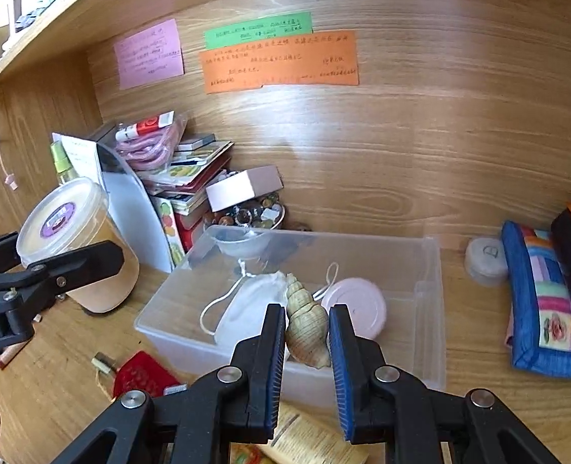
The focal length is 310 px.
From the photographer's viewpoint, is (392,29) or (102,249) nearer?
(102,249)

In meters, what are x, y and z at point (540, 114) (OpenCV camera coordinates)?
(0.271, -0.129, 0.234)

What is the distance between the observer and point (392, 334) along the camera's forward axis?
11.31 inches

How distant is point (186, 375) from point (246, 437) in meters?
0.253

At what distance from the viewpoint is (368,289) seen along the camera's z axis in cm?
26.5

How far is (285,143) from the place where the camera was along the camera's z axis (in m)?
0.392

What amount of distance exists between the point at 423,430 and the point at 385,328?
0.848 ft

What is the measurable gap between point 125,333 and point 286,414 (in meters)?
0.232

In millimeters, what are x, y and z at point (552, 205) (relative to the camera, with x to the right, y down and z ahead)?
(321, -35, 275)

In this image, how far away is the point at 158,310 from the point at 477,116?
383mm

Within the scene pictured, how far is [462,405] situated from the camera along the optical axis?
6.1 cm

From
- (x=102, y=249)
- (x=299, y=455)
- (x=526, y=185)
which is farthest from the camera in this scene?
(x=526, y=185)

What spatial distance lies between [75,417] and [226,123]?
0.413m

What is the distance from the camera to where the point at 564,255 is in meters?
0.223

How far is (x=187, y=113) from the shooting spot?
16.65 inches

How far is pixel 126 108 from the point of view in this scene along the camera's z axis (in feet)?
1.500

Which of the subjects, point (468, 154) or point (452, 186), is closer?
point (468, 154)

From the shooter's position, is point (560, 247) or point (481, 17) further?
point (560, 247)

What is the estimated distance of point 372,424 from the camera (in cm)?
6.2

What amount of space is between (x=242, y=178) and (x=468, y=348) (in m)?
0.310

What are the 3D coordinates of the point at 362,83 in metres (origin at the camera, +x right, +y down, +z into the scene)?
(0.083, -0.165, 0.310)

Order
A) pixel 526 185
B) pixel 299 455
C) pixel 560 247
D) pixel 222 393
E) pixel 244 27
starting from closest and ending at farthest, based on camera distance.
1. pixel 222 393
2. pixel 299 455
3. pixel 560 247
4. pixel 526 185
5. pixel 244 27

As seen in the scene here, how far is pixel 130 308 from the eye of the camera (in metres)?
0.370
